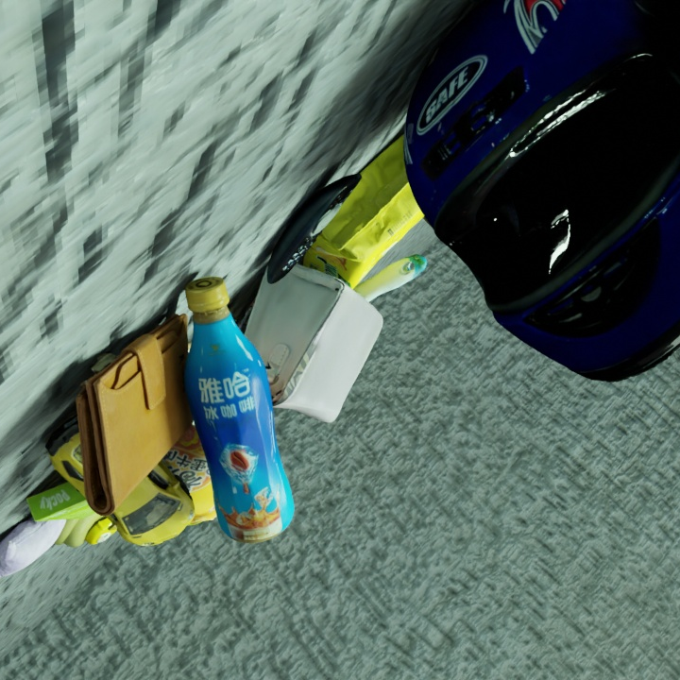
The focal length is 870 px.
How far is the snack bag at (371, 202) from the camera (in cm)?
93.6
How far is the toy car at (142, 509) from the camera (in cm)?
70.1
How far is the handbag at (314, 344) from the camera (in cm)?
91.3
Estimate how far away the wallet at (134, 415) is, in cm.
63.6
